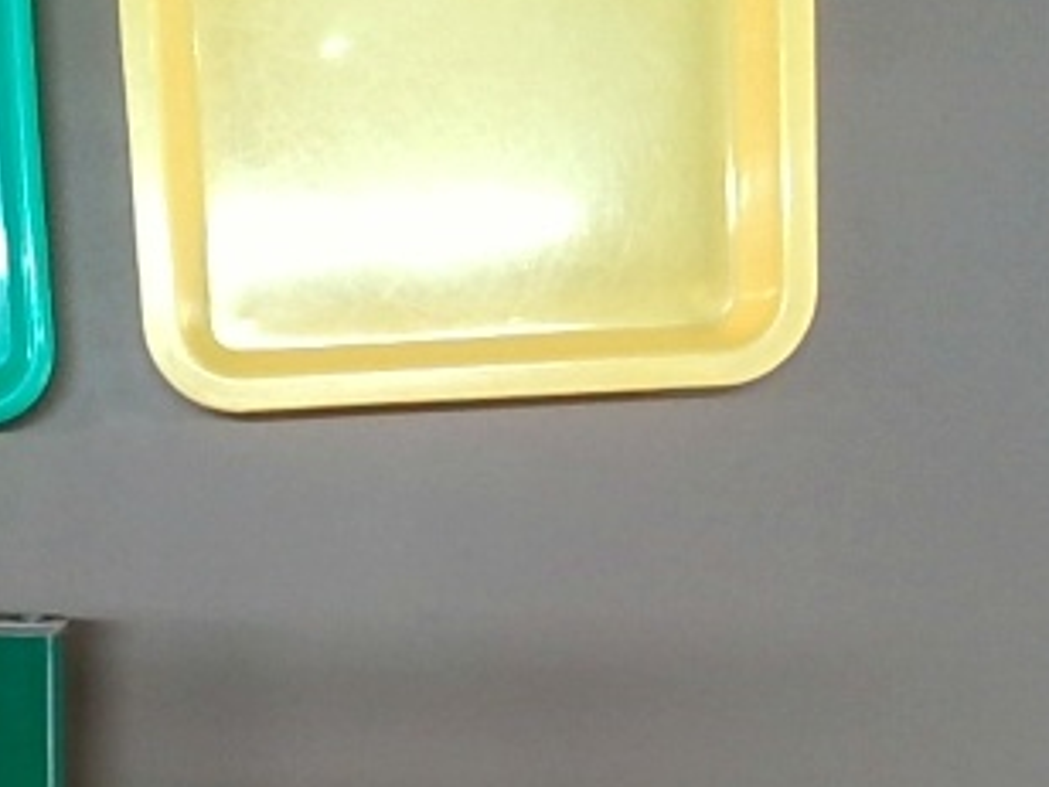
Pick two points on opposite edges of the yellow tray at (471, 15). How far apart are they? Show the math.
Physical span ≈ 26.6 cm
Opposite edges: (131, 85), (812, 85)
Span in the image = 812 − 131 = 681 px
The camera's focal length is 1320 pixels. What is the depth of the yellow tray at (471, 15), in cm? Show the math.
Distance from the camera = focal length × physical span ÷ span in the image = 1320 × 26.6 ÷ 681 = 51.6 cm
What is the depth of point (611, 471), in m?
0.548
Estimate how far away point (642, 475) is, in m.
0.548
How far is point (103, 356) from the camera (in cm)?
54.4
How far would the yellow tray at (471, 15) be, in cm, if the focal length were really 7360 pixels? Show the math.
Distance from the camera = focal length × physical span ÷ span in the image = 7360 × 26.6 ÷ 681 = 287.5 cm
